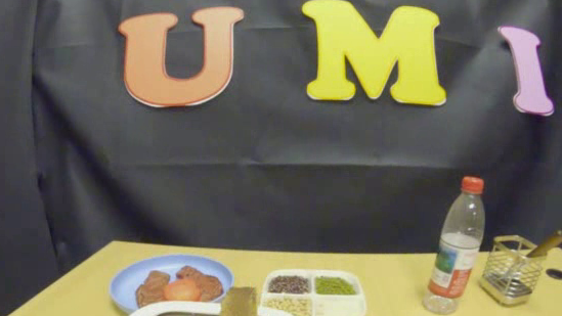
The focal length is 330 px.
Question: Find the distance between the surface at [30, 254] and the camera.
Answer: 59.5 centimetres or so.

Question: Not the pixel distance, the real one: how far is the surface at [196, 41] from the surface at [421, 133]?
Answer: Best guess: 61.9 centimetres.

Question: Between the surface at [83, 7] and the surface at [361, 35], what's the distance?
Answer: Straight line: 74.3 centimetres.

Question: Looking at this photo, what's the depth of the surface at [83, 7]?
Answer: 69.5 centimetres.

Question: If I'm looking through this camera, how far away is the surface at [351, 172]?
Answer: 78.6 centimetres.

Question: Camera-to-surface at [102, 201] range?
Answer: Somewhere near 74.3 centimetres.

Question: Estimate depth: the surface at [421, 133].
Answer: It's 78.6 centimetres away.

